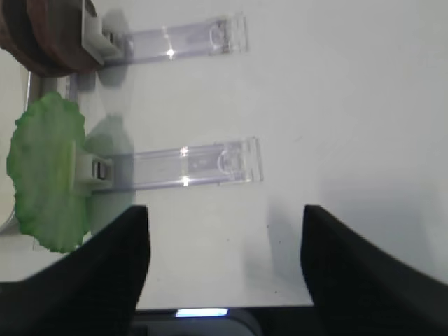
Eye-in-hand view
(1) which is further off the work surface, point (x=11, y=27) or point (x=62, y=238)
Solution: point (x=11, y=27)
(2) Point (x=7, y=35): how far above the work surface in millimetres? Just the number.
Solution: 82
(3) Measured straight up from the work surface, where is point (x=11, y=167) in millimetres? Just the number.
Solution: 101
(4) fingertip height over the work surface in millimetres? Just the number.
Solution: 156
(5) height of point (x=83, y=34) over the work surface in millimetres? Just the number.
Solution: 47
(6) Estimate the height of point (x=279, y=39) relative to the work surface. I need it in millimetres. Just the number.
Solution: 0
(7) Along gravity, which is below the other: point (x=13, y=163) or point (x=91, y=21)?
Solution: point (x=91, y=21)
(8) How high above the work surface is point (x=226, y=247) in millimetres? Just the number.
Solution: 0
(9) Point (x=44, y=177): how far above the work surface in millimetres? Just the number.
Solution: 77
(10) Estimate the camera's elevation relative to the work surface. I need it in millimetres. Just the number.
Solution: 280
